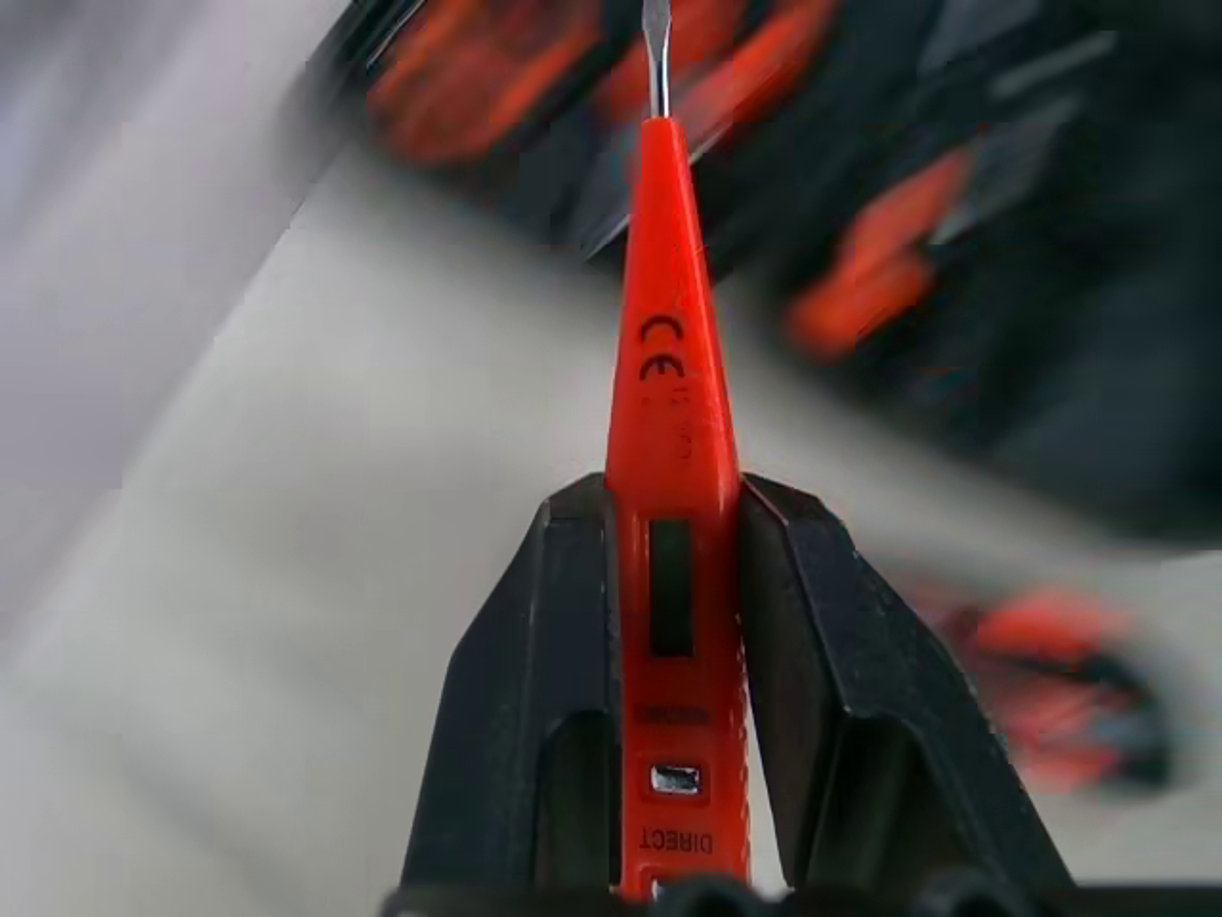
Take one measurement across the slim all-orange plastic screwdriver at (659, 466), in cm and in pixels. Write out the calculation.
True span: about 1.5 cm
Endpoints: (605, 468), (735, 465)
Apparent span = sqrt((735 - 605)^2 + (468 - 465)^2) = 130 px
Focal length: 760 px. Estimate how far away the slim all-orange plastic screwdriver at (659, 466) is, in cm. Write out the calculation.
Distance from the camera = focal length * true span / apparent span = 760 * 1.5 / 130 = 8.8 cm
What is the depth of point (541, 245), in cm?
19.4
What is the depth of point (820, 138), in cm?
20.3
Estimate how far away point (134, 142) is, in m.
0.23
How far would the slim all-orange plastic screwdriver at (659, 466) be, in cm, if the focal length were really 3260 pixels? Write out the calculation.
Distance from the camera = focal length * true span / apparent span = 3260 * 1.5 / 130 = 37.6 cm
